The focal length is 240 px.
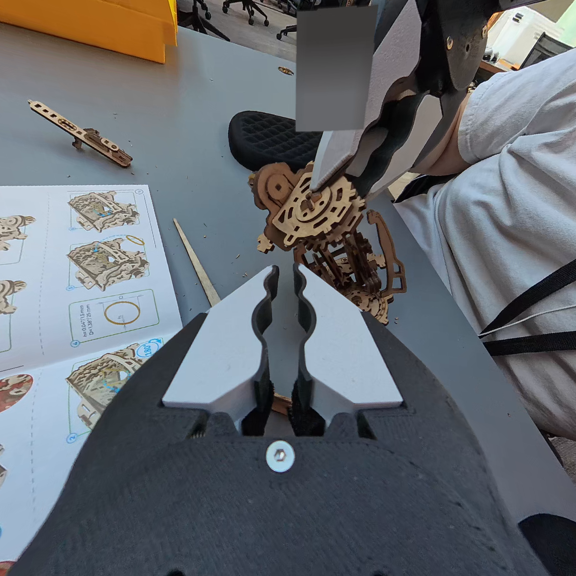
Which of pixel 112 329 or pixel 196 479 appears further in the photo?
pixel 112 329

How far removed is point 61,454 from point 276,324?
0.426 ft

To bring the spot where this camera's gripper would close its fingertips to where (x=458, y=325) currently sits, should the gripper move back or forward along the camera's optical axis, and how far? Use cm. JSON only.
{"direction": "forward", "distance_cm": 9.2}

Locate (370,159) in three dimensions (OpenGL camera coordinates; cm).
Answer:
(5.3, 8.2, -15.4)

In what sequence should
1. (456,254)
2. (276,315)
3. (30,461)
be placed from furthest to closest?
(456,254) > (276,315) > (30,461)

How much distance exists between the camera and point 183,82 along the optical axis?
14.00 inches

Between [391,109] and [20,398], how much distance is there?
268mm

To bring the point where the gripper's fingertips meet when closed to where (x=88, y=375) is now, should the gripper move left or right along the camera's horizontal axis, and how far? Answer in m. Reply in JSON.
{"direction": "left", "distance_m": 0.105}

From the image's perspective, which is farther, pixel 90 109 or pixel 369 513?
pixel 90 109

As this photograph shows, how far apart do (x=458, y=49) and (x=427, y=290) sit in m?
0.19

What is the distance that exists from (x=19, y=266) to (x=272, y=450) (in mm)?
198

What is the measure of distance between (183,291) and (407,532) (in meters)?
0.17

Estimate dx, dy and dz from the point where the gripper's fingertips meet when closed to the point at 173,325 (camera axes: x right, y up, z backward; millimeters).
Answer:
(-76, -39, -8)

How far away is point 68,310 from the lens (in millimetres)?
144

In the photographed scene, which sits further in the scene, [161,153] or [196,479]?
[161,153]

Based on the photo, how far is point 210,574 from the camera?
37 millimetres

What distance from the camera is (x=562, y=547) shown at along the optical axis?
0.14 metres

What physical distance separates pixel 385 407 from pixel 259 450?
34mm

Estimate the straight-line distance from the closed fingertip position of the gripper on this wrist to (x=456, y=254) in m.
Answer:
0.24

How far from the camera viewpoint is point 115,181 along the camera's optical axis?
0.22m

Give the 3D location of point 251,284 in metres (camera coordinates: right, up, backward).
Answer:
(-0.017, 0.002, -0.113)

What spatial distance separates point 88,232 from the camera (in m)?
0.18

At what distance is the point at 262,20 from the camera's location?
3718 mm

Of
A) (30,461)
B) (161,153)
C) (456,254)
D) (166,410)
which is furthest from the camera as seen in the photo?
(456,254)

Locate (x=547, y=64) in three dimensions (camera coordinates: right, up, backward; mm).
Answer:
(262, 226, -244)

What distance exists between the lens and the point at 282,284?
20.9 cm

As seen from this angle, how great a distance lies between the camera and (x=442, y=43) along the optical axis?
0.14 metres
